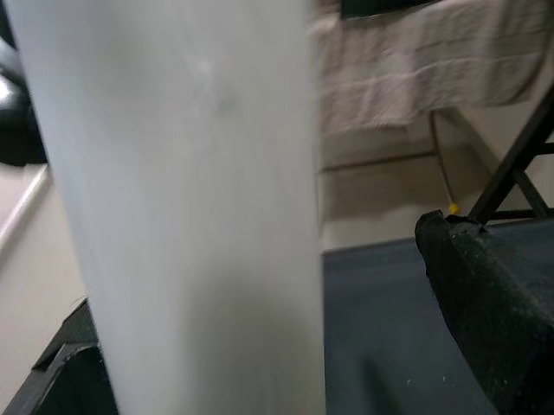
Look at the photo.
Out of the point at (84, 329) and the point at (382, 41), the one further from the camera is the point at (382, 41).
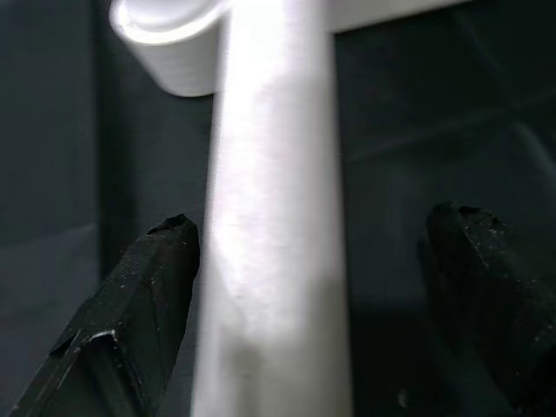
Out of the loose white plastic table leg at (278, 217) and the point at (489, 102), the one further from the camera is the point at (489, 102).
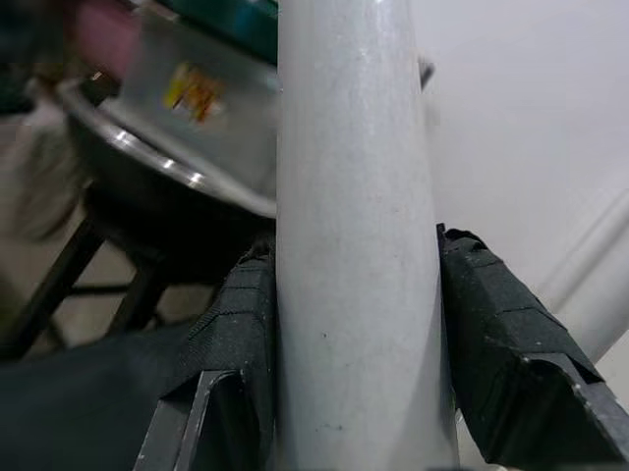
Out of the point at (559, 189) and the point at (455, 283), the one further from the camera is the point at (559, 189).
